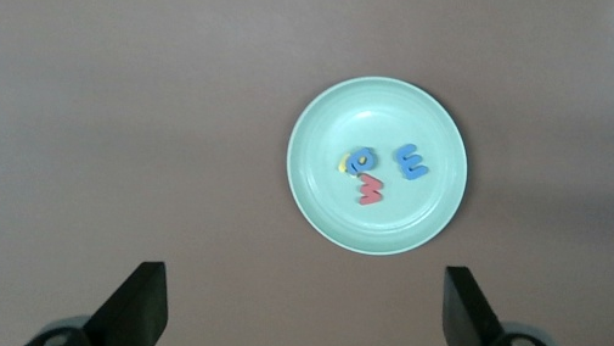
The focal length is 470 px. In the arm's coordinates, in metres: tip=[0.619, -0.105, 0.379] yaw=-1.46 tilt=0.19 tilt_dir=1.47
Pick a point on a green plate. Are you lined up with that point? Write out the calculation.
Green plate: at (382, 115)
Spot straight below the gripper: (390, 149)
Error right in the image ≈ -0.009 m
Error up in the image ≈ 0.039 m
Image right, in the arm's axes = (cos(yaw), sin(yaw)) = (cos(-1.46), sin(-1.46)) = (0.111, -0.994)
Image up, in the arm's axes = (-sin(yaw), cos(yaw)) = (0.994, 0.111)
Move = error right × image right + error up × image up = -0.009 × (0.111, -0.994) + 0.039 × (0.994, 0.111) = (0.038, 0.013) m
Target = tip + move = (0.619, -0.105) + (0.038, 0.013) = (0.657, -0.092) m
Length of the move = √(0.038² + 0.013²) = 0.040 m
Lined up (within 0.02 m)? 0.040 ≥ 0.02, so no
